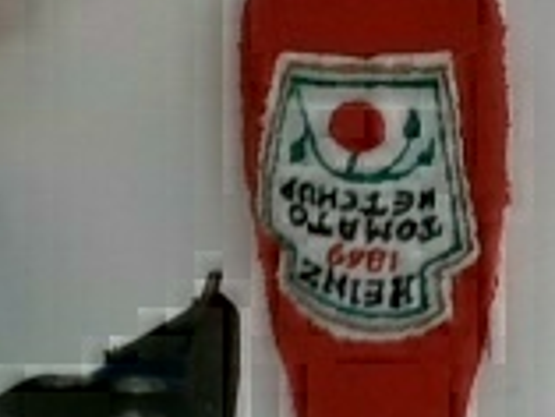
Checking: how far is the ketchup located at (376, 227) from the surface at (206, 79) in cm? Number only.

7.4

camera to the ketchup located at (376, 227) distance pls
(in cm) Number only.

29.6

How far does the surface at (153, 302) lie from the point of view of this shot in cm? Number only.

32.4

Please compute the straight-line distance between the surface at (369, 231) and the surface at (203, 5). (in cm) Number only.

9.0

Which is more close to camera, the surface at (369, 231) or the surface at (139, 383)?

surface at (139, 383)

